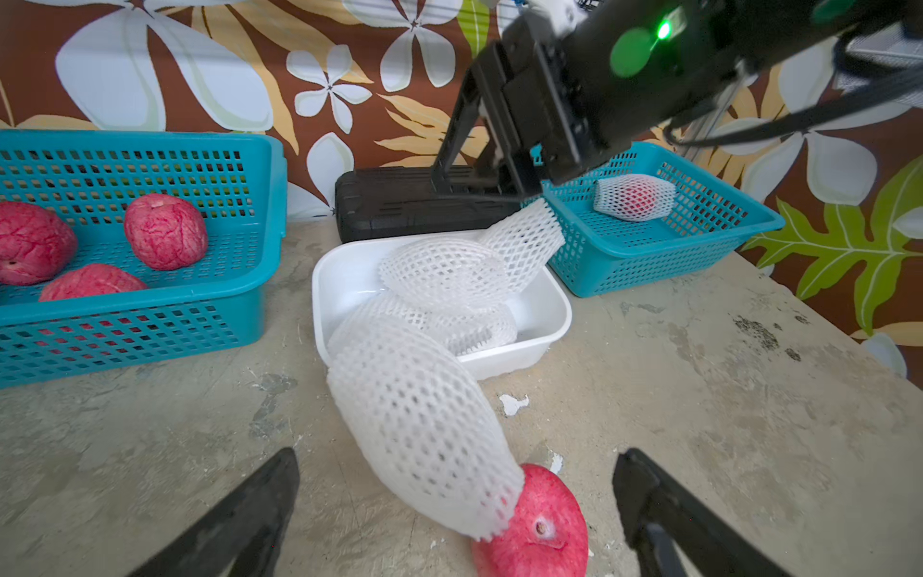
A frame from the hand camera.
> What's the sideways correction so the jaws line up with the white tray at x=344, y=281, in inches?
4.9 left
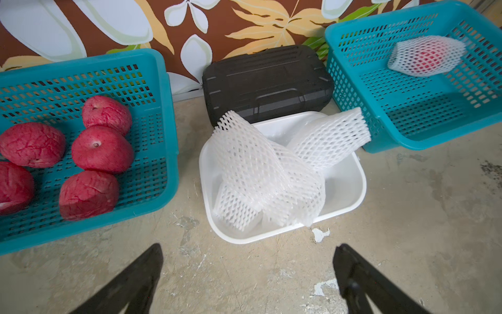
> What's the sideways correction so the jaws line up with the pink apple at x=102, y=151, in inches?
8.8 left
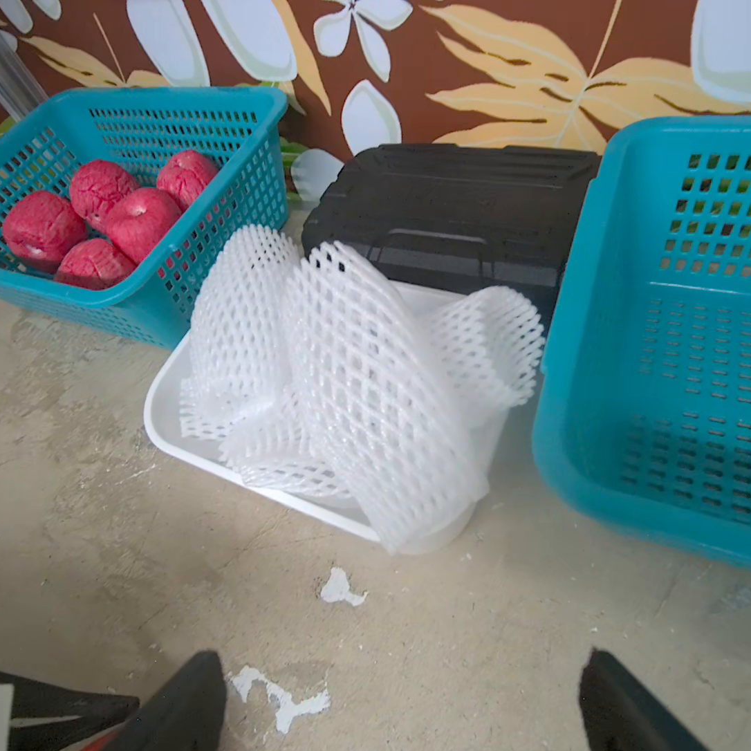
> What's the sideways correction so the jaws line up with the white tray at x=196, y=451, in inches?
5.2 left
